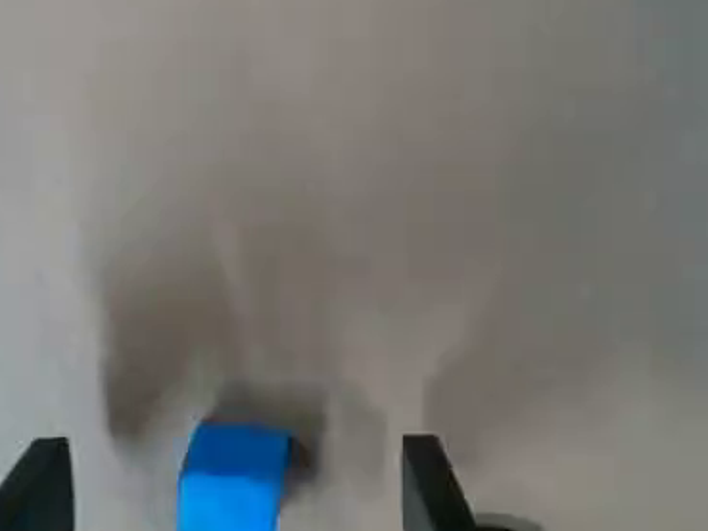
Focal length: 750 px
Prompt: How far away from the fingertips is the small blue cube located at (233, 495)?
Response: 0.8 inches

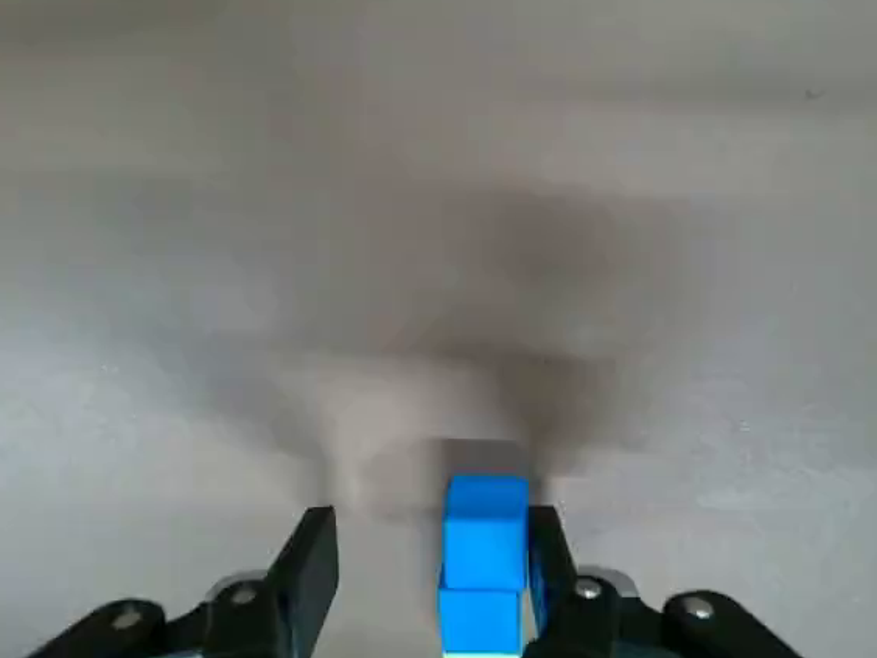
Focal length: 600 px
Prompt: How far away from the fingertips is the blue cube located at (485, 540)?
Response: 0.9 inches

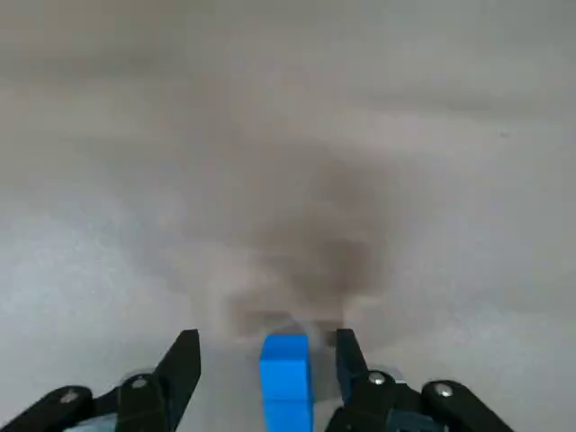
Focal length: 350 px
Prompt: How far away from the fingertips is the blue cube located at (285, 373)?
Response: 0.8 inches

